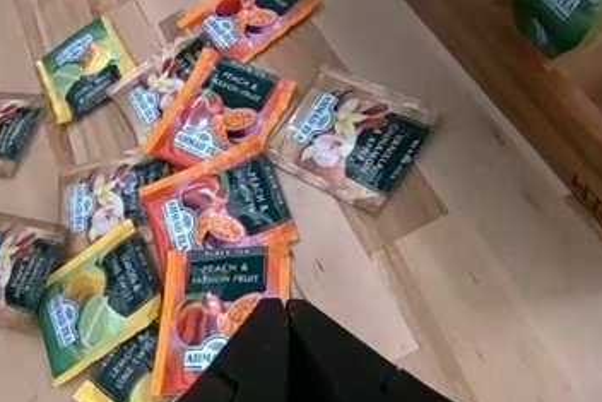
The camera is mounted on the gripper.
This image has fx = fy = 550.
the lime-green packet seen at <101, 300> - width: 73 mm
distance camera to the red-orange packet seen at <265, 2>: 357 mm
